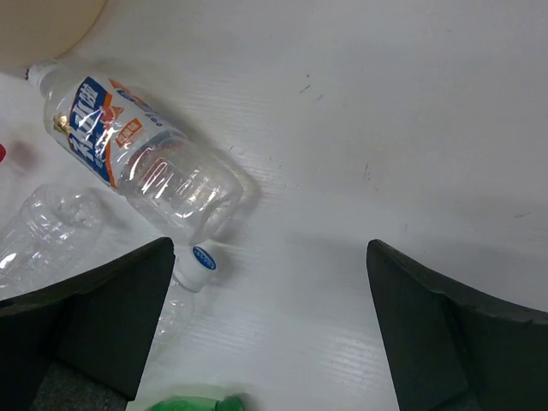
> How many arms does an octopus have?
Eight arms
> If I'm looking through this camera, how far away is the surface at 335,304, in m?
0.278 m
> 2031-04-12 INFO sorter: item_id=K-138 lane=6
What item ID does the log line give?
The item ID is K-138.
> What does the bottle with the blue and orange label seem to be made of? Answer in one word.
Plastic
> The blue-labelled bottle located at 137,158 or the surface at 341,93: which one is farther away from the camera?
The surface at 341,93
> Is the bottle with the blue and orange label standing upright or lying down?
It is lying on its side.
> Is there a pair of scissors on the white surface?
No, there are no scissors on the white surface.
